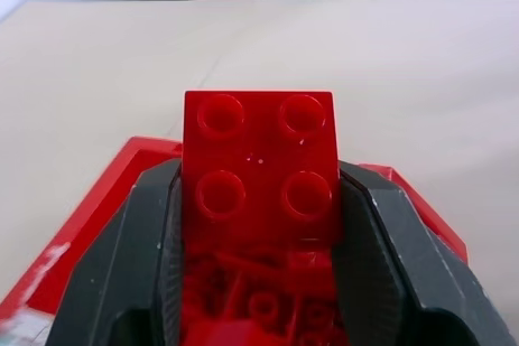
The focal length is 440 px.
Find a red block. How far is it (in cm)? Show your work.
Location: (260, 165)
Edge pixels: (181, 172), (337, 169)
Size in the image = √((337 − 181)² + (172 − 169)²) = 156 px
Actual size ≈ 3.2 cm
Depth = focal length × actual size / size in the image = 440 × 3.2 / 156 = 9.0 cm
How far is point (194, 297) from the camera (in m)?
0.23
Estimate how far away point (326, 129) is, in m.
0.09
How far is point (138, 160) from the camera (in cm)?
25.9
